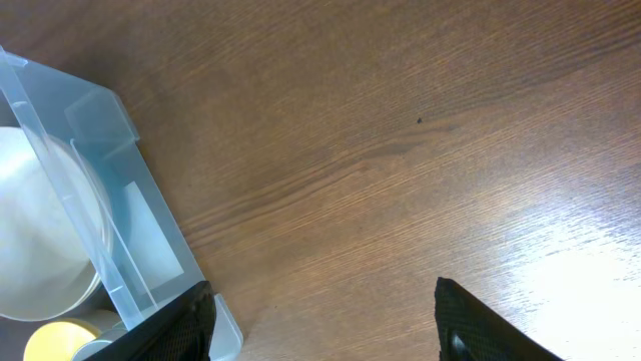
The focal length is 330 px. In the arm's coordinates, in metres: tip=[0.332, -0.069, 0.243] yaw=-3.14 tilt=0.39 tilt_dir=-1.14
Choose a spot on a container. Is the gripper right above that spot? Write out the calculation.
Container: at (67, 110)
Where the gripper would land: (359, 195)
Gap right in the image: about -0.265 m
Gap up in the image: about 0.081 m
Image right, in the arm's axes = (cos(yaw), sin(yaw)) = (cos(-3.14), sin(-3.14)) = (-1.000, -0.002)
Image up, in the arm's axes = (-sin(yaw), cos(yaw)) = (0.002, -1.000)
Move = gap right * image right + gap up * image up = -0.265 * (-1.000, -0.002) + 0.081 * (0.002, -1.000) = (0.265, -0.080) m
Target = tip + move = (0.332, -0.069) + (0.265, -0.080) = (0.597, -0.149) m
Distance to move = sqrt(0.265^2 + (-0.080)^2) = 0.277 m
Lined up (within 0.02 m)? 0.277 >= 0.02, so no
